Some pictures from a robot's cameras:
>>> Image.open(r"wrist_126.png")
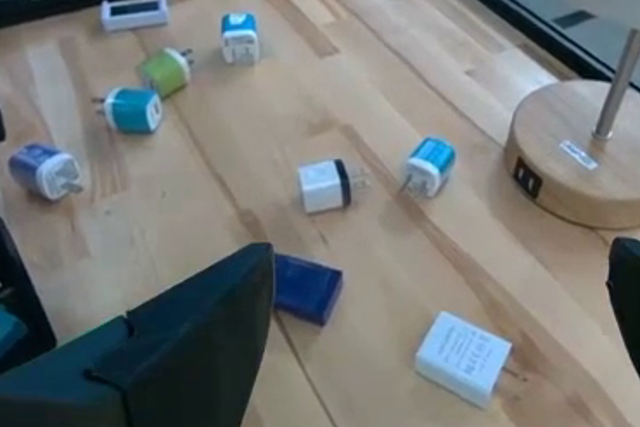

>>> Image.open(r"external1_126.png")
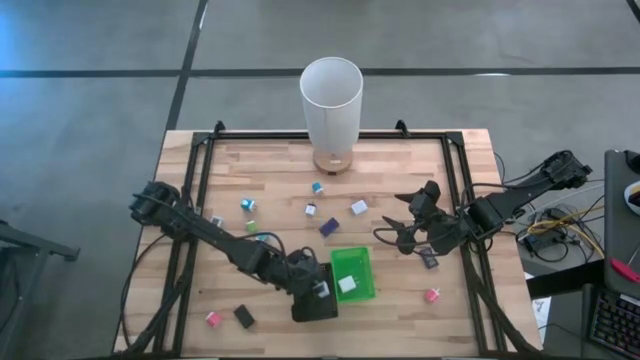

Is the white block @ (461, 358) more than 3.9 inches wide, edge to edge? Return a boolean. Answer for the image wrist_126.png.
false
